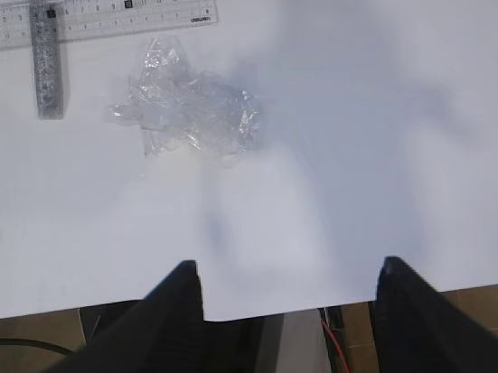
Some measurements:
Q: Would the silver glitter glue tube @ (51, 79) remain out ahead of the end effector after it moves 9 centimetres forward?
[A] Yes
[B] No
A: A
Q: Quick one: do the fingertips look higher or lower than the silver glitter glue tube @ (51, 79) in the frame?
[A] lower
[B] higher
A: A
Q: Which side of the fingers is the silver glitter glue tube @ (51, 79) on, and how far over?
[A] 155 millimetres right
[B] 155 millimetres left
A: B
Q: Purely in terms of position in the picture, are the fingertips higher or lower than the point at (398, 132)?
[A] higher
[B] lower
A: B
